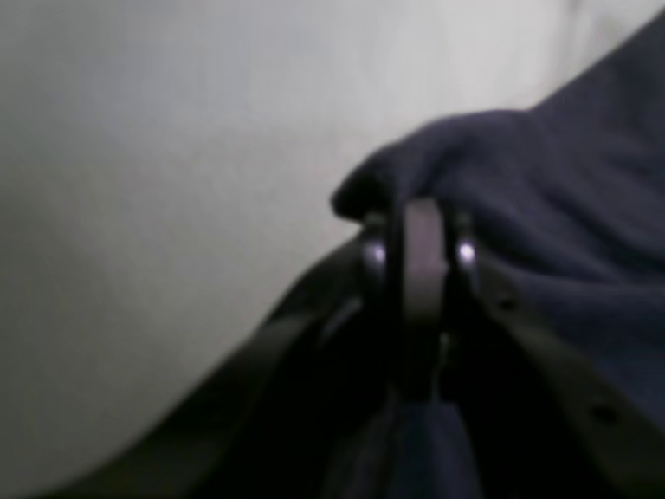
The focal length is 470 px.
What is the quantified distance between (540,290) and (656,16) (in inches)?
6.25

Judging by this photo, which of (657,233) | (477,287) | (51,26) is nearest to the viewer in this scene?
(477,287)

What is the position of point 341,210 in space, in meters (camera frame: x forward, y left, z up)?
(0.180, -0.004, 0.014)

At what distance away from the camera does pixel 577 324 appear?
0.153 meters

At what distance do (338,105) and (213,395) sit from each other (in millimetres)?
152

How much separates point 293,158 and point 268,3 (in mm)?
76

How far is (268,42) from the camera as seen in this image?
20.7 centimetres

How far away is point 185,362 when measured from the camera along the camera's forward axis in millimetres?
167

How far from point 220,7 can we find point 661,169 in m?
0.198

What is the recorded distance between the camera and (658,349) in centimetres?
15.4

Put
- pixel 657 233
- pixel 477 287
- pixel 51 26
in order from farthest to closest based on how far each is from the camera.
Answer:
1. pixel 51 26
2. pixel 657 233
3. pixel 477 287

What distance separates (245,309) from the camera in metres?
0.171

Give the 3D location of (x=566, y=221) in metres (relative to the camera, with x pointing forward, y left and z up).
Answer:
(0.166, -0.088, 0.011)

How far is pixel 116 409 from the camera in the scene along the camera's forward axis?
0.538 ft

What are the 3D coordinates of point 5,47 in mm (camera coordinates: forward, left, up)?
(210, 128, 80)

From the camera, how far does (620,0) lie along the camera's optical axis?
0.209 m

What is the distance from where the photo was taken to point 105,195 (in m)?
0.188

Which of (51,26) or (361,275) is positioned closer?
(361,275)

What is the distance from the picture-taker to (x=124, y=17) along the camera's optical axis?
213 millimetres

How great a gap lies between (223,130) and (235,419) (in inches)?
6.01

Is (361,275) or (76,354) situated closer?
(361,275)

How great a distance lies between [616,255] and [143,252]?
0.571 ft

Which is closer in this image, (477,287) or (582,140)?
(477,287)
